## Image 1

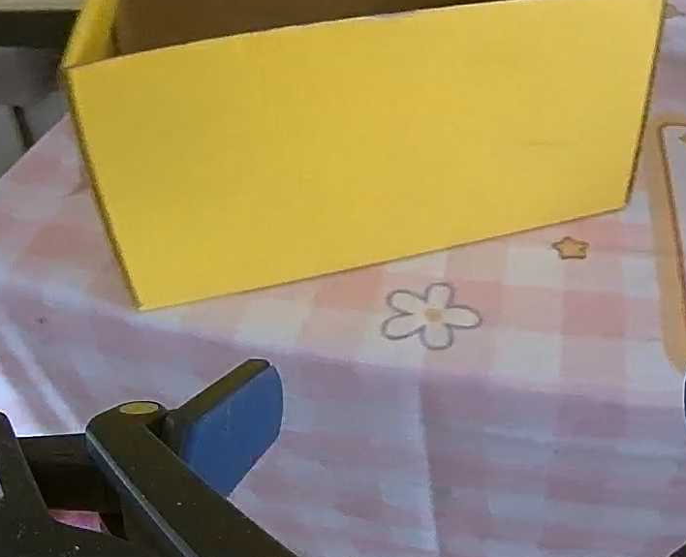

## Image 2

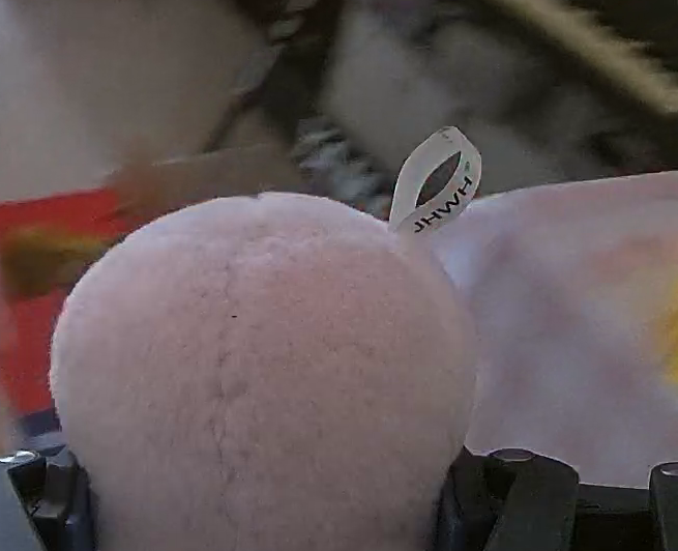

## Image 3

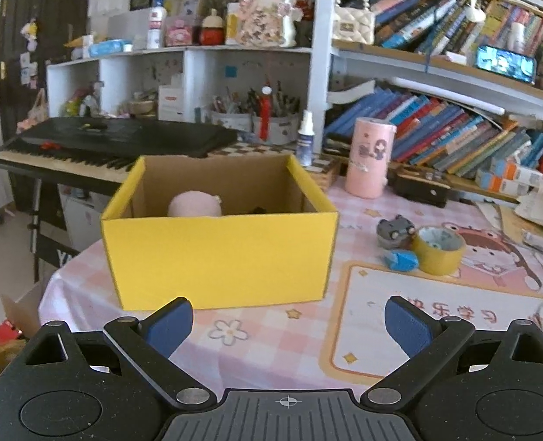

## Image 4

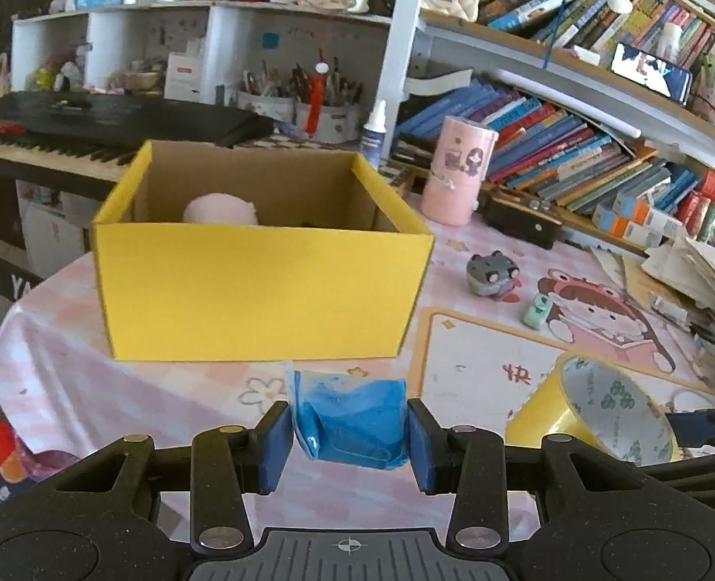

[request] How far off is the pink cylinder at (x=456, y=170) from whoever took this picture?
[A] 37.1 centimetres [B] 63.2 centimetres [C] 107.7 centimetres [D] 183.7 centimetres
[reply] B
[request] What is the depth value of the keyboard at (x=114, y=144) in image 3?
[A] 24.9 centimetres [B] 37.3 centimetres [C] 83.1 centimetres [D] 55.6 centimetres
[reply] C
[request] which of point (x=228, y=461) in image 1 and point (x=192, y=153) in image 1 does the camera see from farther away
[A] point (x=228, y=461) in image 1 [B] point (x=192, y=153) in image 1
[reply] B
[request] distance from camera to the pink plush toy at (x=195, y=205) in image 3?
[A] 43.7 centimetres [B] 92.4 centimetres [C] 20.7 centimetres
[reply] A
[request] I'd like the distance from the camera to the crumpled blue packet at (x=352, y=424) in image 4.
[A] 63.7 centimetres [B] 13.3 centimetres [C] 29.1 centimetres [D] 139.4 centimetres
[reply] B
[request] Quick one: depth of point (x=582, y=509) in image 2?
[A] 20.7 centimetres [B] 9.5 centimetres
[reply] B
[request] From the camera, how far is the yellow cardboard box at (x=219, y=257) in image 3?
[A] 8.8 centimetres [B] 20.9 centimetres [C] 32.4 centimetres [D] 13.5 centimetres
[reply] C
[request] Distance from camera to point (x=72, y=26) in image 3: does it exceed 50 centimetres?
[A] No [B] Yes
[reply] B
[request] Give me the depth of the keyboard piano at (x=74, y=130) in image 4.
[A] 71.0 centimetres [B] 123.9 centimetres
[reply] A
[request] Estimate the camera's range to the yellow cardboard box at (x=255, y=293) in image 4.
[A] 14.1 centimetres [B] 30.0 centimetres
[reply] B
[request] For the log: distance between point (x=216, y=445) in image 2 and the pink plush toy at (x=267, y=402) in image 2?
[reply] 0.9 centimetres
